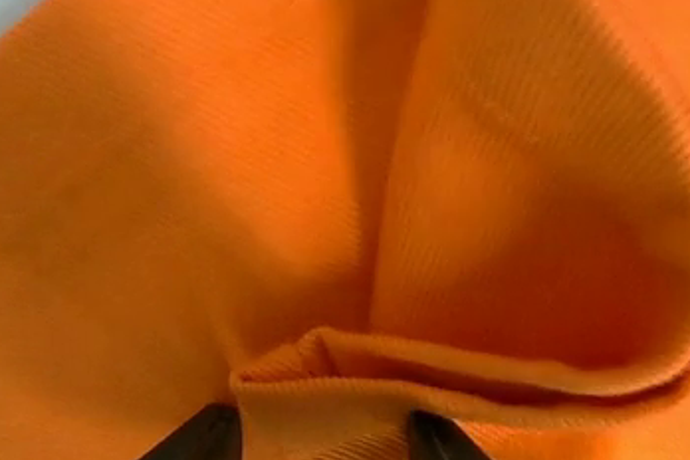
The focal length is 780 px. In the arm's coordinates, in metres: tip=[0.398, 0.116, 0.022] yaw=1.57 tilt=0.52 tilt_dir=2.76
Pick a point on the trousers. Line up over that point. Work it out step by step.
Trousers: at (506, 205)
Spot straight below the gripper: (322, 418)
Offset right in the picture ~ 0.032 m
Offset up in the picture ~ 0.041 m
Picture right, in the arm's axes = (cos(yaw), sin(yaw)) = (cos(1.57), sin(1.57)) = (0.001, 1.000)
Picture up, in the arm's axes = (-sin(yaw), cos(yaw)) = (-1.000, 0.001)
Move = offset right * picture right + offset up * picture up = 0.032 * (0.001, 1.000) + 0.041 * (-1.000, 0.001) = (-0.041, 0.032) m
Target = tip + move = (0.398, 0.116) + (-0.041, 0.032) = (0.357, 0.148) m
Length of the move = sqrt((-0.041)**2 + 0.032**2) = 0.052 m
Lined up already (within 0.02 m)? 0.052 >= 0.02, so no
